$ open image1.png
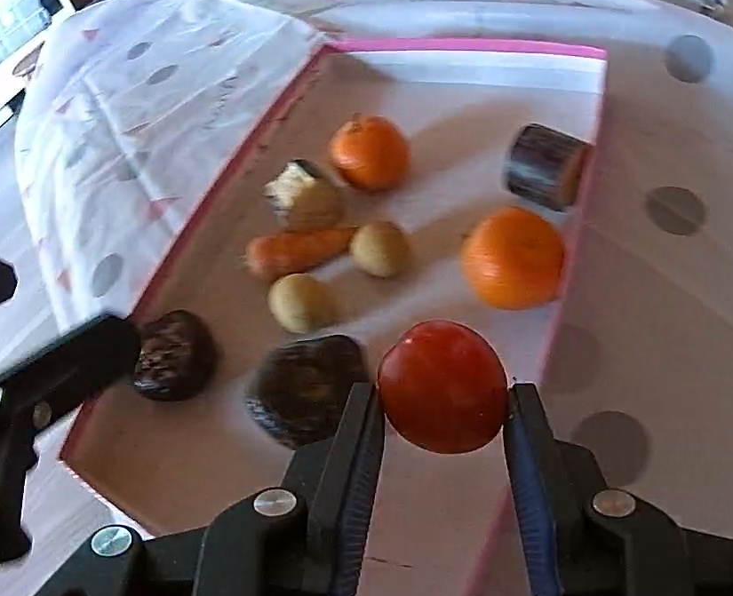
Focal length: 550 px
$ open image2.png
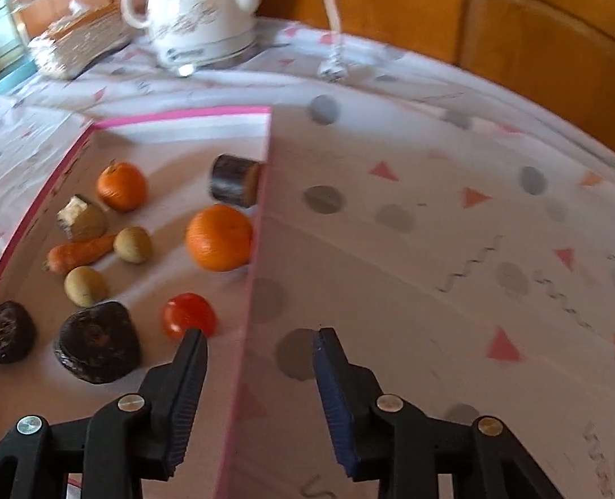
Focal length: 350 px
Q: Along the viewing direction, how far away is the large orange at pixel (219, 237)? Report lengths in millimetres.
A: About 192 mm
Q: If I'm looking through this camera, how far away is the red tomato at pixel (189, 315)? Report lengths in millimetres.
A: About 177 mm
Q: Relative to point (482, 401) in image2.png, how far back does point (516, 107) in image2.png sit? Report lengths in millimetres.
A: About 178 mm
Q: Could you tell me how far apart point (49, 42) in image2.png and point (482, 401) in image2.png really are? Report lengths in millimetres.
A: About 734 mm
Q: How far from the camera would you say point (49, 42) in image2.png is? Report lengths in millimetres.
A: About 394 mm
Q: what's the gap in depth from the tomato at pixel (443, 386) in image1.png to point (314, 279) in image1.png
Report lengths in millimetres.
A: About 131 mm
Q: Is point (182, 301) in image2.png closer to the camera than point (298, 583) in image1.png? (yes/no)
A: No
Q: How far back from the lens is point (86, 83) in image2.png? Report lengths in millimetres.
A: About 420 mm
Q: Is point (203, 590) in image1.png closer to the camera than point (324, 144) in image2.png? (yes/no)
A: Yes
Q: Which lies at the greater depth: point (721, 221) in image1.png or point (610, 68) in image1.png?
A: Point (610, 68) in image1.png
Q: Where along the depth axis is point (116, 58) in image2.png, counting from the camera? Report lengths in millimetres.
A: About 485 mm
